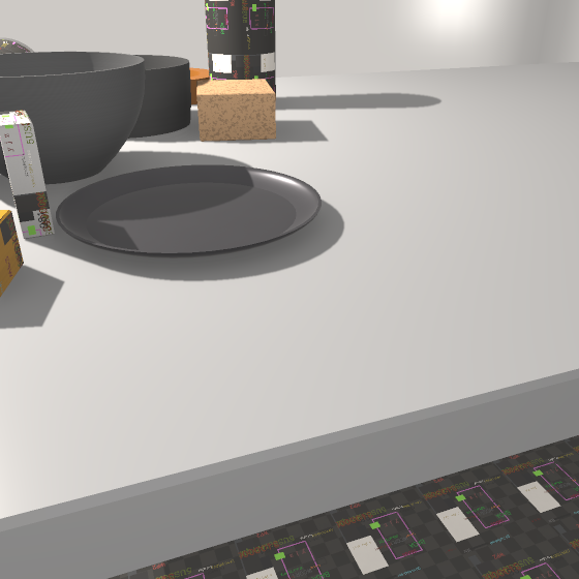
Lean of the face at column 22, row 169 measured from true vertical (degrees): 0°
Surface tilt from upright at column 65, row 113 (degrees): 15°
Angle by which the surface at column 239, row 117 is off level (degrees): 90°
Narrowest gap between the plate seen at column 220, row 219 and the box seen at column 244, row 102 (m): 0.10 meters
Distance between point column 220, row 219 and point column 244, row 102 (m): 0.18 meters
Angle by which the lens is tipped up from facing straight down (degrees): 62°
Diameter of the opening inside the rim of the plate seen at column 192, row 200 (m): 0.13 meters
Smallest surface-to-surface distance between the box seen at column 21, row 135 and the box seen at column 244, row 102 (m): 0.17 meters
